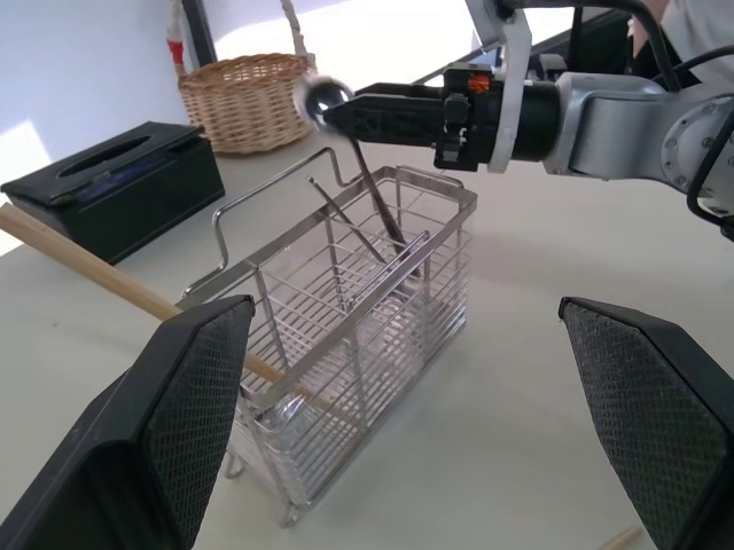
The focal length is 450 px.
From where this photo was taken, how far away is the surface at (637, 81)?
About 263 millimeters from the camera.
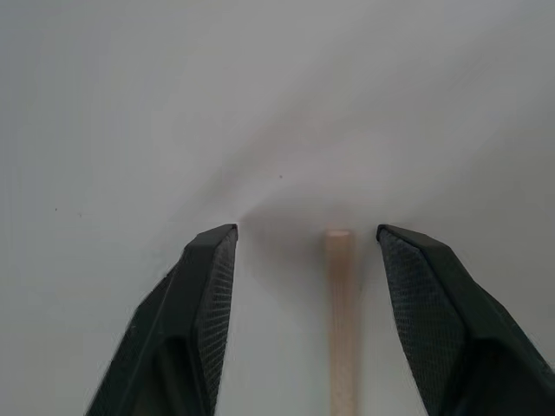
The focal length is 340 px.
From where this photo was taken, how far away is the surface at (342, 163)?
About 101 millimeters from the camera.
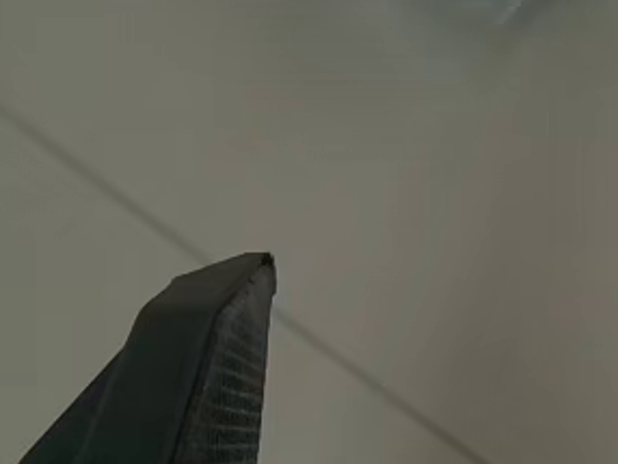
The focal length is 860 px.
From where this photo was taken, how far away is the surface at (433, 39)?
About 354 millimeters from the camera.
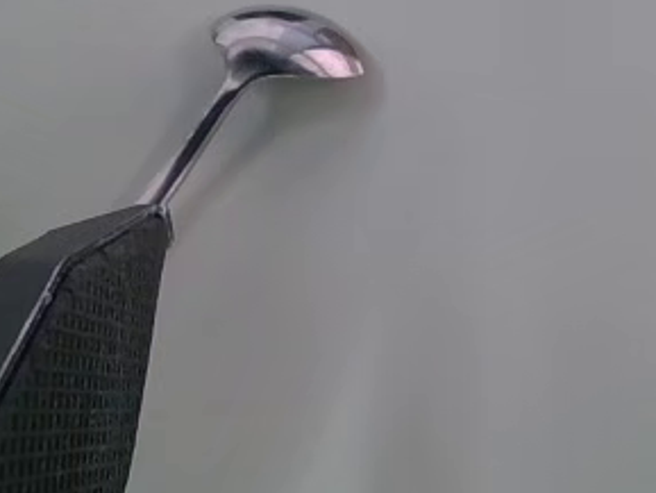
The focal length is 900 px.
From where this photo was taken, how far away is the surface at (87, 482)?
About 77 millimeters from the camera.
